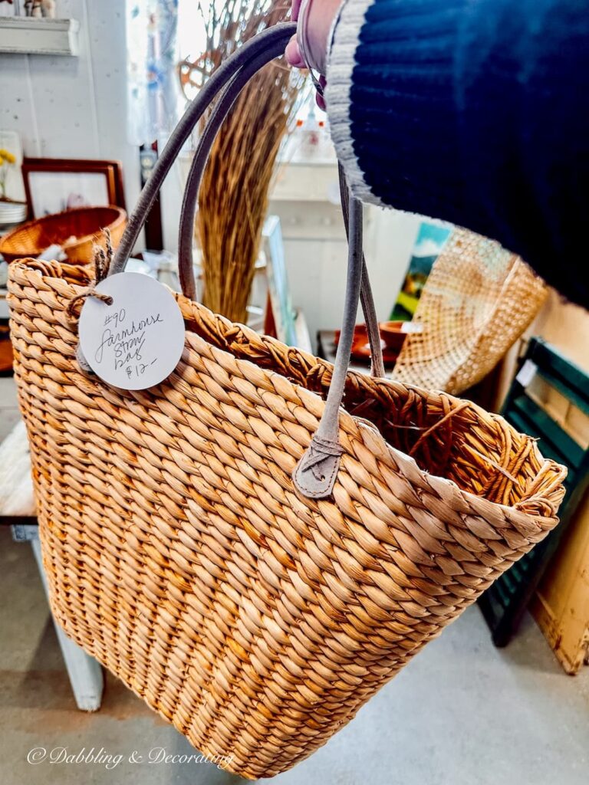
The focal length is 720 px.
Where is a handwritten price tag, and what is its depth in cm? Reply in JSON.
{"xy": [131, 332], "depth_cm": 50.5}
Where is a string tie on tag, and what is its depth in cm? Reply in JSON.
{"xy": [98, 277], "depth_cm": 53.6}
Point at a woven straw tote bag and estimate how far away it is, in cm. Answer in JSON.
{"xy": [257, 502], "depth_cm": 47.3}
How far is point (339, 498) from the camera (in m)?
0.43
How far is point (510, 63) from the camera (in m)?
0.28
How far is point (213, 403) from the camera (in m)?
0.48
